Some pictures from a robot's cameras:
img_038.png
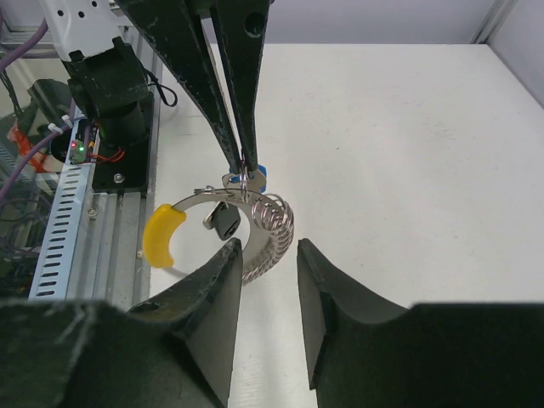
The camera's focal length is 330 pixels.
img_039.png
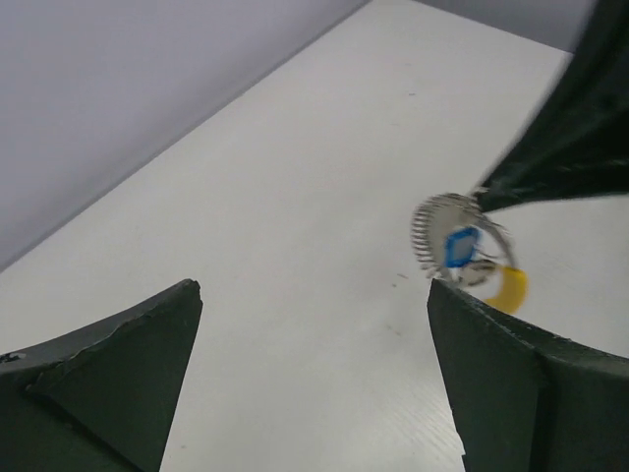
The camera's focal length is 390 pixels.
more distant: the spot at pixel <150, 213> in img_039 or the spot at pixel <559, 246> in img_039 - The spot at pixel <150, 213> in img_039.
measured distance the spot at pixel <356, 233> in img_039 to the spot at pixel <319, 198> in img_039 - 8.3 cm.
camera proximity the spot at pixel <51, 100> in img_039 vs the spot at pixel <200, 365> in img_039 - The spot at pixel <200, 365> in img_039.
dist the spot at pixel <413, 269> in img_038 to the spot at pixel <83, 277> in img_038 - 39.3 cm.
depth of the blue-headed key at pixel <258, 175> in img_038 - 17.7 cm.
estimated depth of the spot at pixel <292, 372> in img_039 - 44.5 cm.
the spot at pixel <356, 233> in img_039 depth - 52.4 cm.
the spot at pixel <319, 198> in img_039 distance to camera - 56.6 cm.
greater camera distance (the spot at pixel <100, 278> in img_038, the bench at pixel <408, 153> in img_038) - The bench at pixel <408, 153> in img_038.
